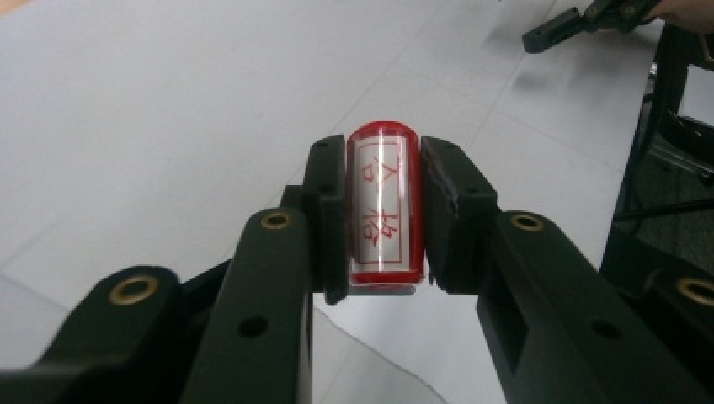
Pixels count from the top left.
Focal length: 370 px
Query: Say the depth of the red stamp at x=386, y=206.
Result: Around 4.0 inches.
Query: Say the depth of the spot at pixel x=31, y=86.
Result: Around 10.8 inches.
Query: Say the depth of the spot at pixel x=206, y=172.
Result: Around 9.7 inches.
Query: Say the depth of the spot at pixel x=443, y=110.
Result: Around 11.4 inches.
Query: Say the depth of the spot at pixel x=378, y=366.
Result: Around 7.6 inches.
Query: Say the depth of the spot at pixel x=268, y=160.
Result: Around 10.0 inches.
